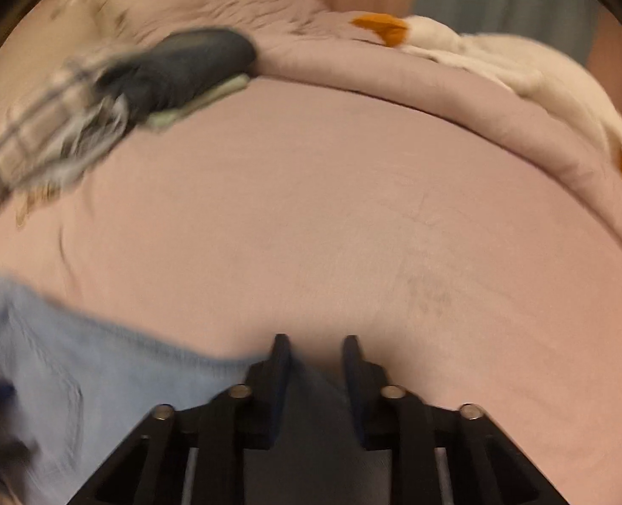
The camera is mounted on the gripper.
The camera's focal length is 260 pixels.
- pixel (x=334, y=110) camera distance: 29.8 cm
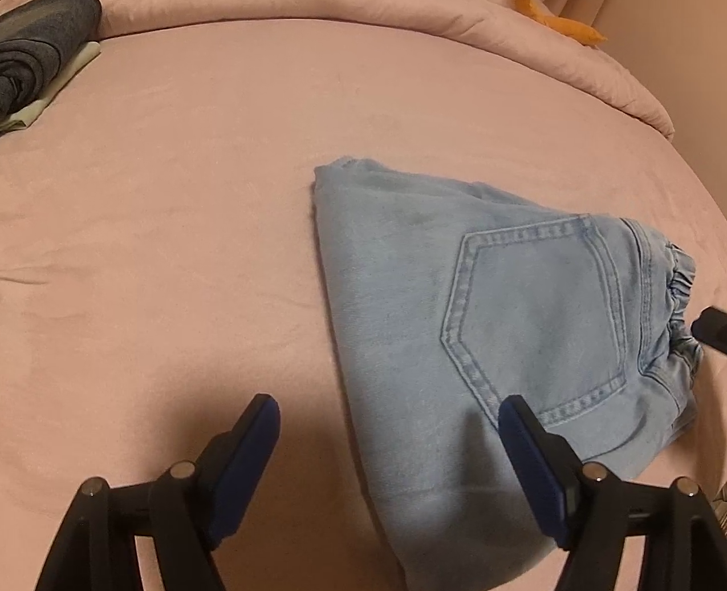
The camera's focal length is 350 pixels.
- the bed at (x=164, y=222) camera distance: 16.4 cm
